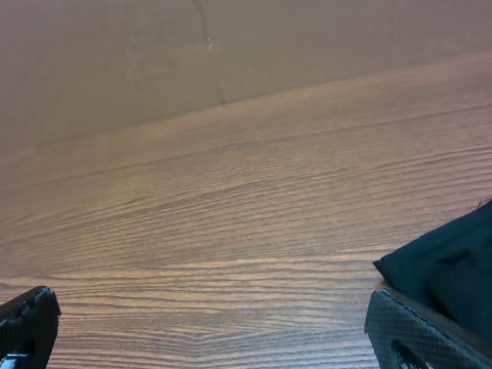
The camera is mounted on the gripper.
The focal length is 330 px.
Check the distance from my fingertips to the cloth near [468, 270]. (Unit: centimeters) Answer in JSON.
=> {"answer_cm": 23.4}
